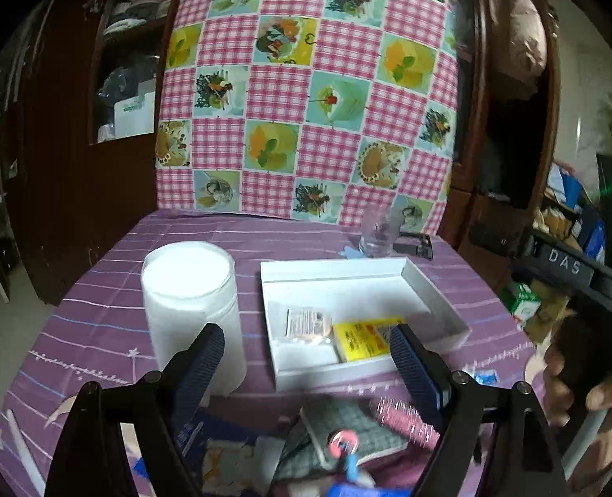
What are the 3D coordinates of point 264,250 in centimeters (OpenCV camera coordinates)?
(-8.2, 0.5, 48.6)

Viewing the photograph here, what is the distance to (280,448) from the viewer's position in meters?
0.149

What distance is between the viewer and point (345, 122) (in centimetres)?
46.5

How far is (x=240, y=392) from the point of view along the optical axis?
224mm

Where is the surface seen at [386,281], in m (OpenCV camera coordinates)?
(0.147, 0.059, 0.429)

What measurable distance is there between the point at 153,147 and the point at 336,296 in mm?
565

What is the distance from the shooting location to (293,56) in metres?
0.385

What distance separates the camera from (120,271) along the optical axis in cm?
37.0

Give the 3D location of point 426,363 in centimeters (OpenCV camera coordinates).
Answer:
(4.5, 4.2, 7.7)

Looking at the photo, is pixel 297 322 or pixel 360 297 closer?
pixel 297 322

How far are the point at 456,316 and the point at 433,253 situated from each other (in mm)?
276

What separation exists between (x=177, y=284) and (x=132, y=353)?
0.179 m

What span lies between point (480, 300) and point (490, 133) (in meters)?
0.482

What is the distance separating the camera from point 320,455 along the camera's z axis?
143 millimetres

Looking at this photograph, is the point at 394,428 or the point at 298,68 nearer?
the point at 394,428

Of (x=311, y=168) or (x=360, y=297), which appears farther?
(x=311, y=168)

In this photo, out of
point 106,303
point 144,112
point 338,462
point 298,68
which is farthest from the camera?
point 144,112

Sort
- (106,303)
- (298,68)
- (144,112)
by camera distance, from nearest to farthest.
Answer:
(106,303)
(298,68)
(144,112)

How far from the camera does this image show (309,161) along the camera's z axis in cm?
52.6

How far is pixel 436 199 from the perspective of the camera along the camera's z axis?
0.585 m

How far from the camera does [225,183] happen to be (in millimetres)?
560

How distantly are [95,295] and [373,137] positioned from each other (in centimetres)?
62.6

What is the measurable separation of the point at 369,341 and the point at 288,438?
15.4 cm
